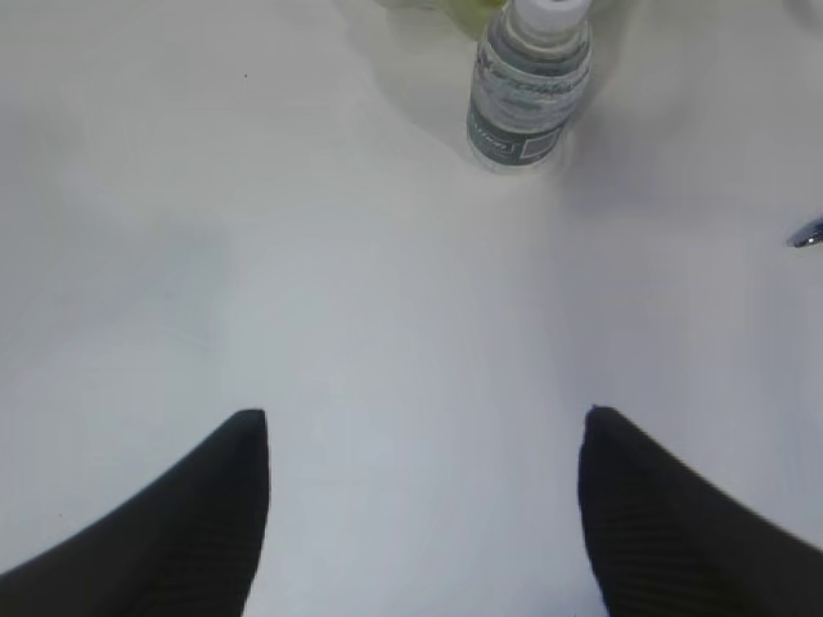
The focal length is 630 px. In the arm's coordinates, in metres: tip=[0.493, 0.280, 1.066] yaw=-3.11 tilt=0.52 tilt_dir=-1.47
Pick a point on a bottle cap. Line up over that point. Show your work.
Bottle cap: pixel (544, 18)
Spot straight below the gripper: (436, 406)
Gap right in the picture ≈ 0.046 m
Gap up in the picture ≈ 0.165 m
Picture right, in the arm's axes = (cos(yaw), sin(yaw)) = (cos(-3.11), sin(-3.11)) = (-1.000, -0.032)
Picture up, in the arm's axes = (-sin(yaw), cos(yaw)) = (0.032, -1.000)
Move = gap right × picture right + gap up × picture up = 0.046 × (-1.000, -0.032) + 0.165 × (0.032, -1.000) = (-0.041, -0.166) m
Goal = tip + move = (0.493, 0.280) + (-0.041, -0.166) = (0.452, 0.114) m
Length of the move = √((-0.041)² + (-0.166)²) = 0.171 m
Lined up already (within 0.02 m)? 0.171 ≥ 0.02, so no
